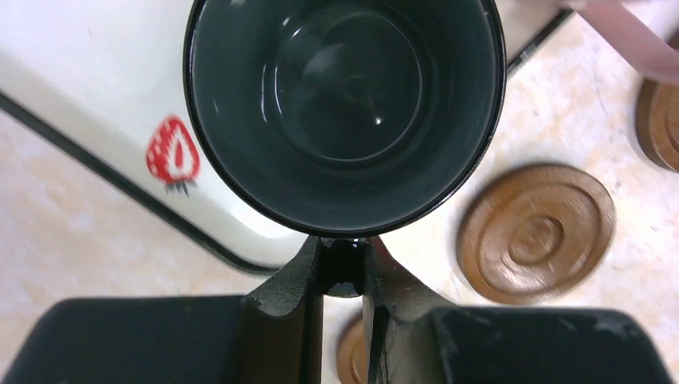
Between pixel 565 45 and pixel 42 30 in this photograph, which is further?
pixel 565 45

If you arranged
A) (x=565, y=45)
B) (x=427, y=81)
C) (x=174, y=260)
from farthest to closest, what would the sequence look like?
(x=174, y=260) → (x=565, y=45) → (x=427, y=81)

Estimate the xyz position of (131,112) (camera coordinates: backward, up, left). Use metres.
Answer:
(-0.194, 0.045, 0.121)

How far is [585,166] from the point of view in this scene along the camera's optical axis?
0.757 feet

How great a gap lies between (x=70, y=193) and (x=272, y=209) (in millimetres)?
181

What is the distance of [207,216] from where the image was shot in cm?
22.0

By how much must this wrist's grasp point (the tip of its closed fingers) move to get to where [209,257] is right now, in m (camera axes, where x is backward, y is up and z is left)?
(-0.086, -0.025, 0.093)

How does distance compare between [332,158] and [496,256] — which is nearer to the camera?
[332,158]

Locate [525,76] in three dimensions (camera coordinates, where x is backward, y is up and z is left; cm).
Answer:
(-20.6, 7.0, -10.8)

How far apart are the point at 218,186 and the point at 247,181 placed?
0.116m

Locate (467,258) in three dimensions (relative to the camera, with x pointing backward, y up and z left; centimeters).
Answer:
(-23.8, -4.6, -8.4)

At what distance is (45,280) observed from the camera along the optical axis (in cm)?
23.3

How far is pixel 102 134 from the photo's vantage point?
0.646 ft

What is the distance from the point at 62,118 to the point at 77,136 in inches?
0.45

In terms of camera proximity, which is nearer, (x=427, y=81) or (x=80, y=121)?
(x=427, y=81)

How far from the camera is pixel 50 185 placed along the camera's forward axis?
0.209 meters

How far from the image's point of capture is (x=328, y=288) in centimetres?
12.3

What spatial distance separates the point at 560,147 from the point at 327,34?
0.182 meters

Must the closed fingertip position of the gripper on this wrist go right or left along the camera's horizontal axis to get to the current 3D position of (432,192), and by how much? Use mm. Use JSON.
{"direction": "right", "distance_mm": 27}

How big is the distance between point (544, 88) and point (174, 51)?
0.707ft

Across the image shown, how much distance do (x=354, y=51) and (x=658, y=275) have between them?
308mm

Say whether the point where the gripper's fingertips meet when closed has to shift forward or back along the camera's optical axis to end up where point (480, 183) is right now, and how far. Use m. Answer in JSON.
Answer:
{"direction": "forward", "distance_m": 0.080}

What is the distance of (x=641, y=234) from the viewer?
0.836 feet

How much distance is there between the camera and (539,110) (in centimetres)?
21.5

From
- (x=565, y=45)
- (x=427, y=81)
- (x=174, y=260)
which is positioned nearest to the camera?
(x=427, y=81)

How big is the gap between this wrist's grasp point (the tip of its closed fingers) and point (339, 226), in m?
0.041

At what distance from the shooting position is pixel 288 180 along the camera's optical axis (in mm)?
120
